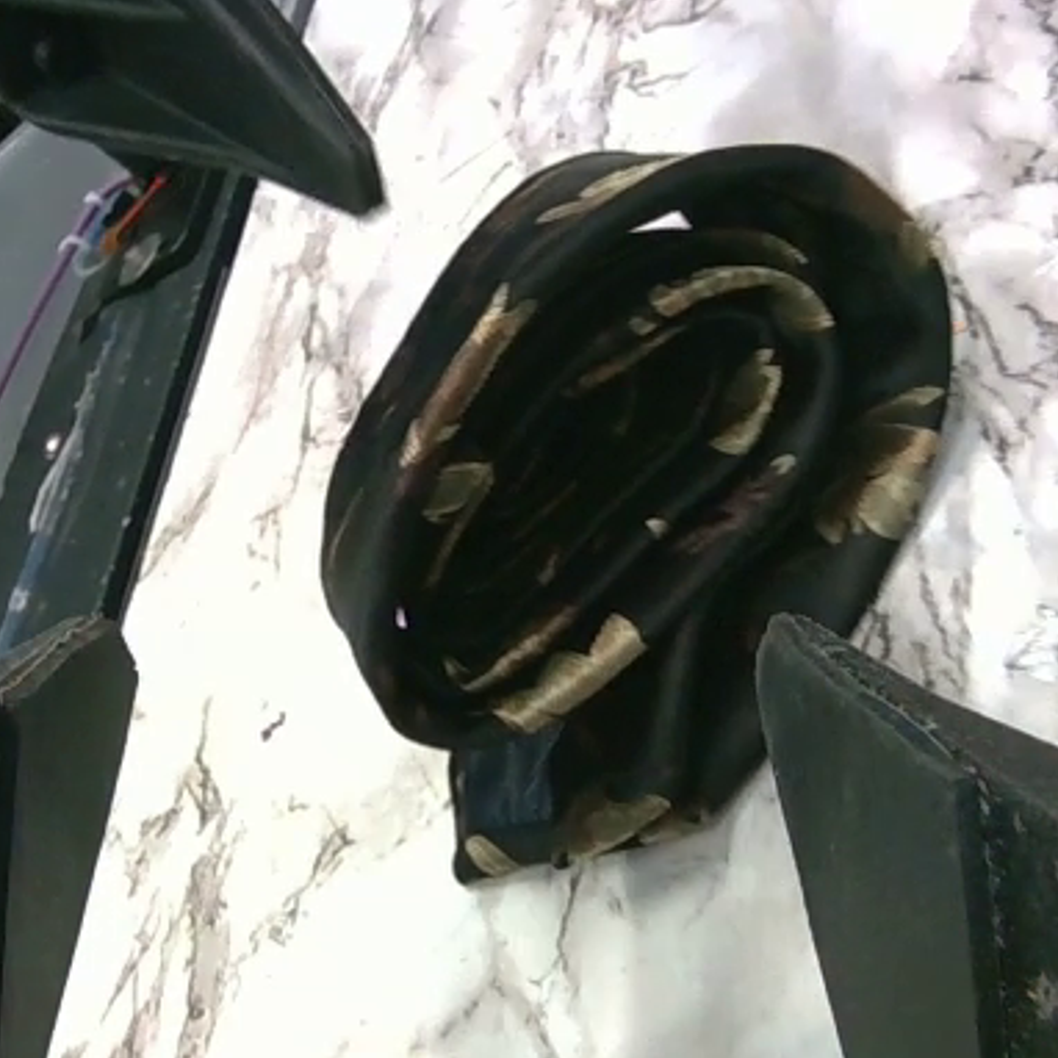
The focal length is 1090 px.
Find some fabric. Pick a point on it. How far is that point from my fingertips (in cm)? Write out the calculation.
Where the fingertips would meet: at (436, 649), depth ~ 14.9 cm
Fabric: at (646, 436), depth ~ 18.4 cm
Ahead = object depth - fingertip depth = 18.4 - 14.9 = 3.5 cm
Right of the fingertips ~ 3.4 cm
Down from the fingertips ~ -3.1 cm
Distance = sqrt(ahead**2 + right**2 + down**2) = sqrt(3.5**2 + 3.4**2 + (-3.1)**2) = 5.8 cm
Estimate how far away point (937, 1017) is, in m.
0.09
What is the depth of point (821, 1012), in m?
0.16
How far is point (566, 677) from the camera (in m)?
0.17
